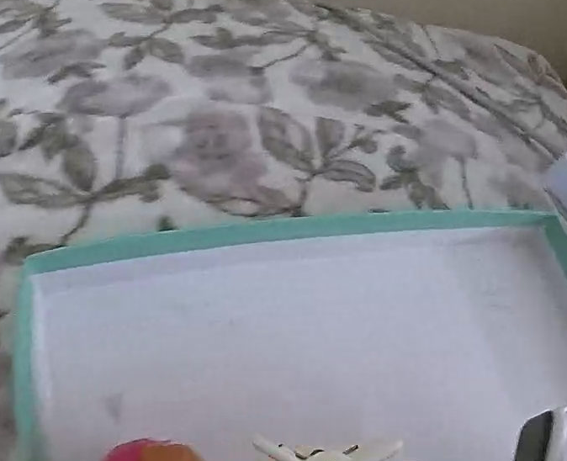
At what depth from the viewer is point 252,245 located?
0.802 ft

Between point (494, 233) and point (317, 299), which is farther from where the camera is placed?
point (494, 233)

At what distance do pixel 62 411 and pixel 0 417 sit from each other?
0.031 meters

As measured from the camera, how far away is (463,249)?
11.42 inches

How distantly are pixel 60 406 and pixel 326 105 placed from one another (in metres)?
0.250

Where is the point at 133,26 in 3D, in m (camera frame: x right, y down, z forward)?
(-0.116, -0.162, 0.367)

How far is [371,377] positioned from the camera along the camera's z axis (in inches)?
9.12

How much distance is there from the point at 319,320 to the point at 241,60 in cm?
20.9

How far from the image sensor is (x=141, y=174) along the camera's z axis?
278 mm

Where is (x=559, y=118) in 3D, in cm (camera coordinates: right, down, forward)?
(24.8, -11.6, 42.5)

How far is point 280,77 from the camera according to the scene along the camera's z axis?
1.167 feet

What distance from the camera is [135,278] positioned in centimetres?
23.4

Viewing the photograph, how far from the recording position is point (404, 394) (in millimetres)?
229

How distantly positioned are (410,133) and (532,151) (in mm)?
112

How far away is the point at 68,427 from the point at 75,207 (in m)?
0.116

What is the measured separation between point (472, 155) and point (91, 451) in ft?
0.997

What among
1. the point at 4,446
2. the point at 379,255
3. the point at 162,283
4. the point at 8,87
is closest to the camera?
the point at 4,446

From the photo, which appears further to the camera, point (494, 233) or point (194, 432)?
point (494, 233)

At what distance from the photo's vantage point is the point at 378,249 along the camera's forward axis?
273 mm

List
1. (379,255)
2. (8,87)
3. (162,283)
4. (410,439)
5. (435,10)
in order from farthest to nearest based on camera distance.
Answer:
(435,10)
(8,87)
(379,255)
(162,283)
(410,439)

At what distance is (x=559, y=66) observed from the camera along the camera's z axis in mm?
551

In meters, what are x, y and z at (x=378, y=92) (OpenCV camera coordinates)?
(0.067, -0.104, 0.369)

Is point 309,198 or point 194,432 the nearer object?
point 194,432
